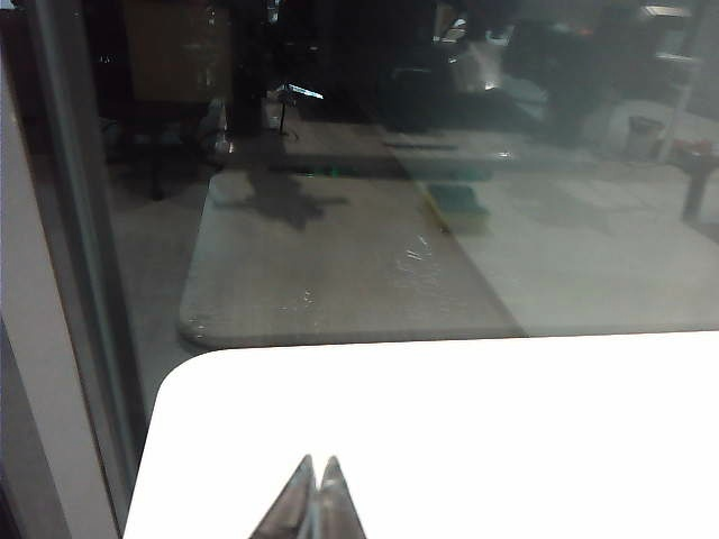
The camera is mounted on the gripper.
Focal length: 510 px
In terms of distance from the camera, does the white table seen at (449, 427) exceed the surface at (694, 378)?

Nope.

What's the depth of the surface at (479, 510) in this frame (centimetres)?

About 31.9 cm.

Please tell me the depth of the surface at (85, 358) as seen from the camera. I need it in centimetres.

About 35.2 cm.

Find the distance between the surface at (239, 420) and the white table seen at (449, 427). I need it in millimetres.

About 153 mm.

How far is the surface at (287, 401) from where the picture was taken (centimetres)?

About 38.6 cm.

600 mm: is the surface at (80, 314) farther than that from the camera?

Nope.

